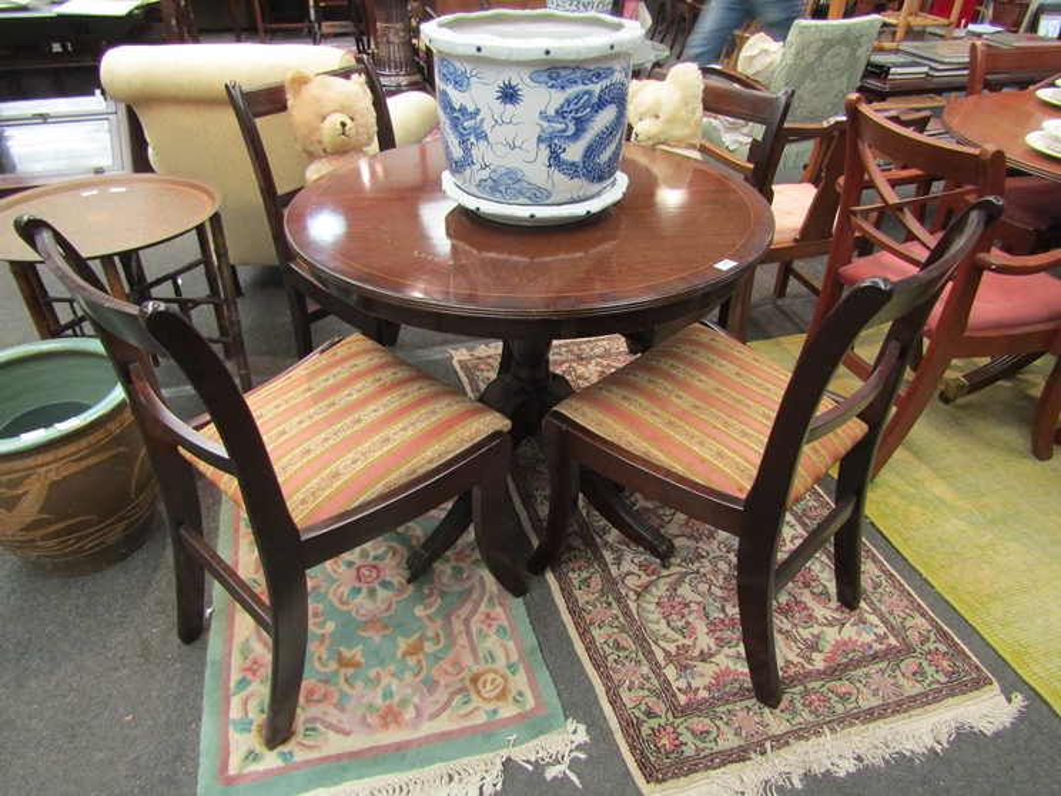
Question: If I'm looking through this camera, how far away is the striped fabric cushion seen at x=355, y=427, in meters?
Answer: about 1.079 meters

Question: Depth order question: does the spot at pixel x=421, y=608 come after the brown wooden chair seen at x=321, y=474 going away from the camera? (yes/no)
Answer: yes

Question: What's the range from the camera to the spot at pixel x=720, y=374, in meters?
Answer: about 1.204 meters

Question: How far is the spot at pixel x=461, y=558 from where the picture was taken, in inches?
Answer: about 54.9 inches

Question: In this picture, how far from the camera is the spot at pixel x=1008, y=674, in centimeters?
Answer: about 123.7 centimeters

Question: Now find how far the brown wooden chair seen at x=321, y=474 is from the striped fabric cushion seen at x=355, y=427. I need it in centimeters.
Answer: about 9.6 centimeters

